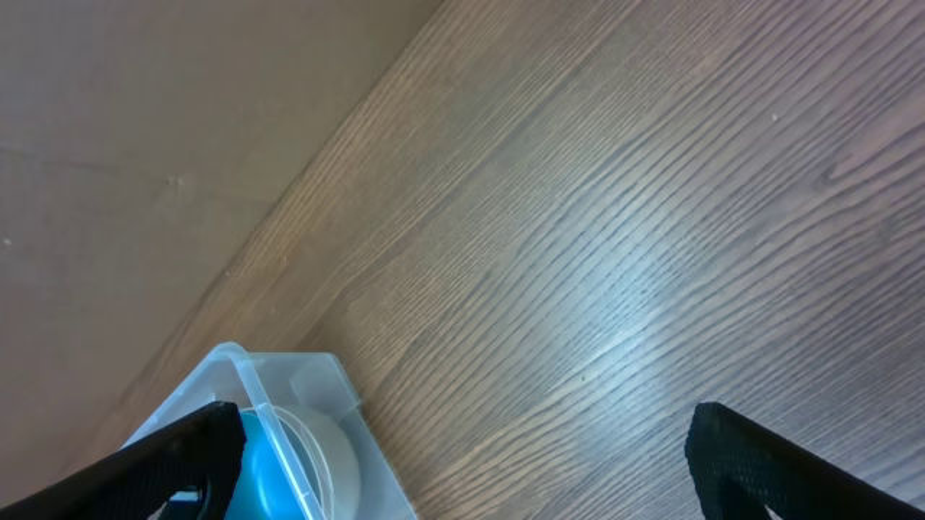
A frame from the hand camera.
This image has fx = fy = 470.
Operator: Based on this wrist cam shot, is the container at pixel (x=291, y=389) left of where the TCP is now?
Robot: Yep
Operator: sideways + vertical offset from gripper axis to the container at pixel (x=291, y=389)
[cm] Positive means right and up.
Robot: (-17.7, -25.7)
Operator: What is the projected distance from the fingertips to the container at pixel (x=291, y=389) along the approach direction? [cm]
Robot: 31.5
